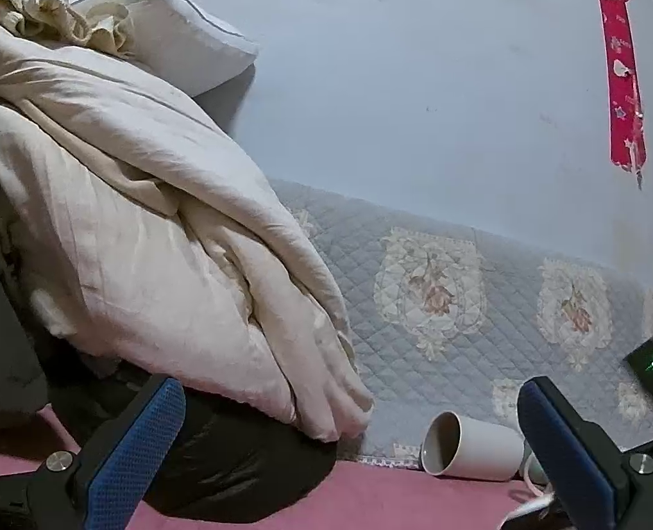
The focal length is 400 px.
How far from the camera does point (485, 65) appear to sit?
28.72 inches

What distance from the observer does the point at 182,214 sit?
319mm

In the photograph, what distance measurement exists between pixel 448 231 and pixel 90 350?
22.07 inches

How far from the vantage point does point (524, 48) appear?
2.406 ft

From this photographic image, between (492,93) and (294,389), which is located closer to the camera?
(294,389)

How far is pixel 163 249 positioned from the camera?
26.4 cm

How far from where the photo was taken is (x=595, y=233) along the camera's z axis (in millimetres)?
723

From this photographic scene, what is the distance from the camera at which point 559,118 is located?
0.731m

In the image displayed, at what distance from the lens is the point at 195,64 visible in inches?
20.38

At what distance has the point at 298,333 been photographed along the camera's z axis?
13.12 inches

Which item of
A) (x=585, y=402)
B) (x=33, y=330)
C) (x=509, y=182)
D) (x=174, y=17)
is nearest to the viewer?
(x=33, y=330)

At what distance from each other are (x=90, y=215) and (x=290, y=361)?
7.75 inches

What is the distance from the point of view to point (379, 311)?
0.594m

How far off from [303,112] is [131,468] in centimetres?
72.5

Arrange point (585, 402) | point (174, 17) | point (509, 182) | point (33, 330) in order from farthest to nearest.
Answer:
1. point (509, 182)
2. point (585, 402)
3. point (174, 17)
4. point (33, 330)

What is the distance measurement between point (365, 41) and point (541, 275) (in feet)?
1.904

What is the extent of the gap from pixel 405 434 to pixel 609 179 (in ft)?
2.417

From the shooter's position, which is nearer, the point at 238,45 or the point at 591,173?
the point at 238,45

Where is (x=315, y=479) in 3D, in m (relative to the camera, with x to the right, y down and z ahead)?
(-0.012, 0.200, 0.329)

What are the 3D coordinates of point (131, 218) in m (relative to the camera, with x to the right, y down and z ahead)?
(-0.138, -0.033, 0.255)

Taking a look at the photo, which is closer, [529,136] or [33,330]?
[33,330]

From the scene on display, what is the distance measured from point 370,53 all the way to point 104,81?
23.84 inches

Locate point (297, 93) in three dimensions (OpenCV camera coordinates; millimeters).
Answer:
(-60, -334, 718)
